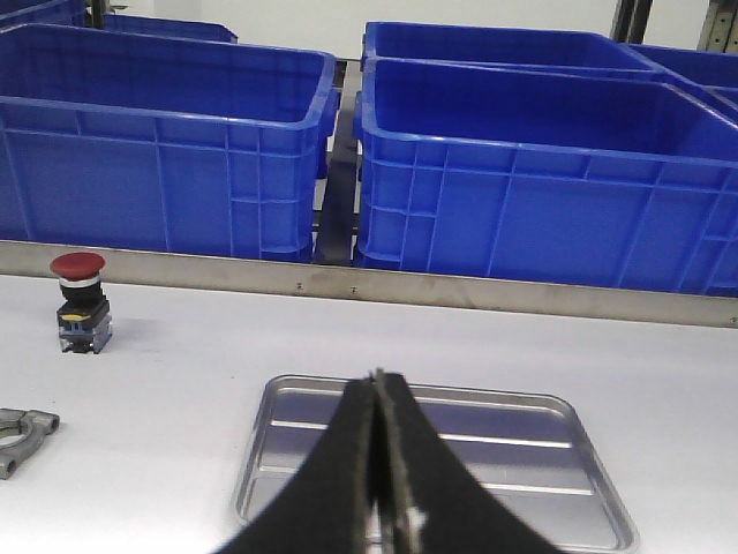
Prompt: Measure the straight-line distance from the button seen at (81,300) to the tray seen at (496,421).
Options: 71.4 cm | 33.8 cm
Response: 33.8 cm

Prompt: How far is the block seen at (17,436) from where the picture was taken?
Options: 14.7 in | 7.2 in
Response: 14.7 in

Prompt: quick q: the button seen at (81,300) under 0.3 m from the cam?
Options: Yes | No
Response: No

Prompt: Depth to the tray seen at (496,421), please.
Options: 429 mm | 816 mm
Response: 429 mm

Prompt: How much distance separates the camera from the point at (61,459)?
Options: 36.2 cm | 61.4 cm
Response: 36.2 cm

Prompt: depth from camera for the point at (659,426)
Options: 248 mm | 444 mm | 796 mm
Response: 444 mm

